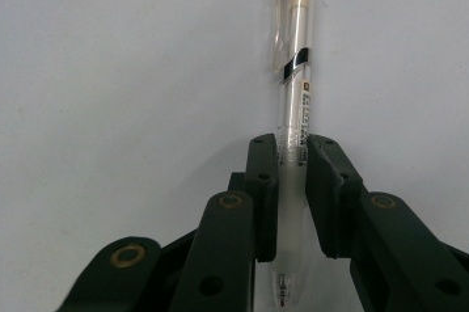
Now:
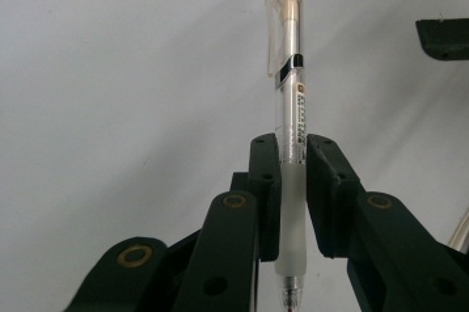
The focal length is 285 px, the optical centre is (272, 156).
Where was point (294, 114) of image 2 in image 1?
moved
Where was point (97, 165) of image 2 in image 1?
[445, 106]
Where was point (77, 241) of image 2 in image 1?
[419, 199]
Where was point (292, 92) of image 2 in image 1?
moved
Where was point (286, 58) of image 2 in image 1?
moved
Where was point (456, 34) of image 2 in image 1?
moved
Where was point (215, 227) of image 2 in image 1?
on the gripper
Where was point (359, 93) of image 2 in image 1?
out of view
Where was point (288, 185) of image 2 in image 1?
moved
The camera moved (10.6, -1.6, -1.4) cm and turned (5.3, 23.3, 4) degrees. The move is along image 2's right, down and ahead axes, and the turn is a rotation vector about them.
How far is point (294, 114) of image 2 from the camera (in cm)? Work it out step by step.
In image 1: it moved, so can't triangulate
Estimated depth: about 9.7 cm
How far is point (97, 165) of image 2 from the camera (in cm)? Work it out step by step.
In image 1: (445, 106)
Lens distortion: small
Corrected for the turn = (445, 106) rotated by (-5.3, -23.3, -4) degrees = (308, 132)
Disparity in x = 308 - 97 = 211 px
Pixels from centre = 308 - 272 = 36 px
Depth = (focal length * move right - pixels from centre * move ahead) / disparity = (285 * 10.6 - 36 * (-1.4)) / 211 = (3021 - (-50.4)) / 211 = 3071.4 / 211 = 14.6 cm
